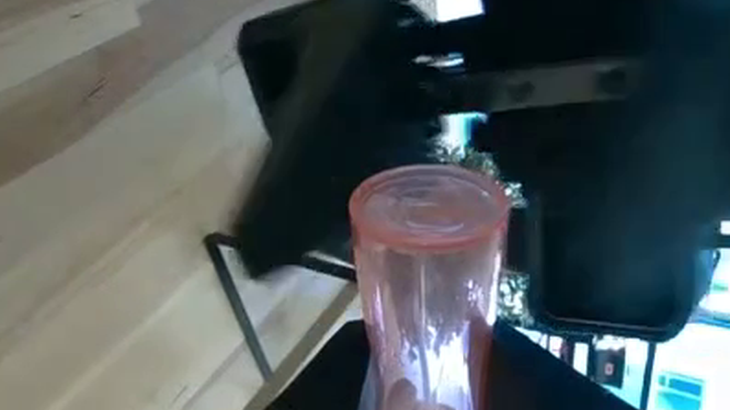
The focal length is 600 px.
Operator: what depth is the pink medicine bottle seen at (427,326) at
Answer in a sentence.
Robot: The camera is 94 millimetres from the pink medicine bottle seen at (427,326).
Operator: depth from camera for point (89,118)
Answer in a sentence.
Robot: That's 368 millimetres.
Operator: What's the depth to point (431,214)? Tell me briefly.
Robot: Depth: 95 millimetres.
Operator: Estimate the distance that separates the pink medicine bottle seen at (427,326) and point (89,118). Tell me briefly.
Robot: Approximately 334 millimetres.
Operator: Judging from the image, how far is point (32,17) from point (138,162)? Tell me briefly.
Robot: Just about 107 millimetres.
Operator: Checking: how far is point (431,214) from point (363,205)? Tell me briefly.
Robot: Approximately 11 millimetres.
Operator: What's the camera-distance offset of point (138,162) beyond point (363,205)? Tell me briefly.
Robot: Close to 304 millimetres.
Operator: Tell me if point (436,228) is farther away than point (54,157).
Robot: No
